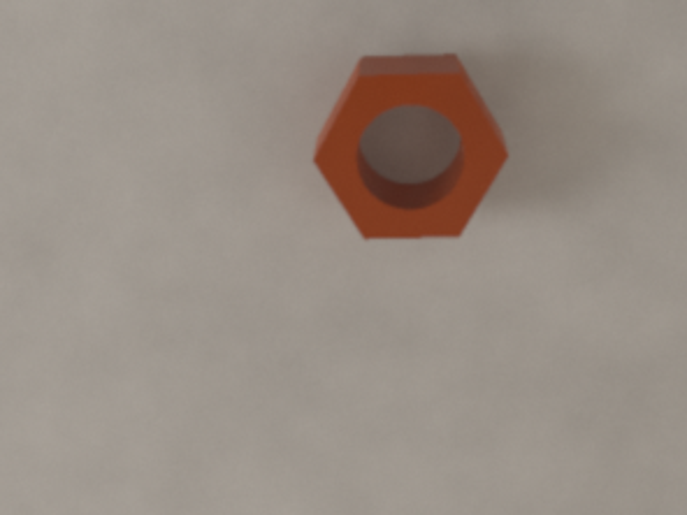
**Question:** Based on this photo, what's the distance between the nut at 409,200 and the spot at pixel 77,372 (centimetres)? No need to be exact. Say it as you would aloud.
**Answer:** ten centimetres

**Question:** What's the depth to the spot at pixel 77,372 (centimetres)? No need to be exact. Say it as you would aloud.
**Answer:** thirty-five centimetres

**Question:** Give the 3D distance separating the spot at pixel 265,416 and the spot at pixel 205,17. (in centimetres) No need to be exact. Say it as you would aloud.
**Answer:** ten centimetres

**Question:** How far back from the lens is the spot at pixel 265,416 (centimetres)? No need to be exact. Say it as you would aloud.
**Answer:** thirty-six centimetres

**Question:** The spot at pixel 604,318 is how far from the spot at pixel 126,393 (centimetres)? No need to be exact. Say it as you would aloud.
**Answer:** thirteen centimetres

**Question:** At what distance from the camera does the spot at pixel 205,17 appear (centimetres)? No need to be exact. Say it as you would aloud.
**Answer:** thirty-two centimetres

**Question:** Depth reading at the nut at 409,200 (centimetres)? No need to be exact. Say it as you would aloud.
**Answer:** thirty-two centimetres

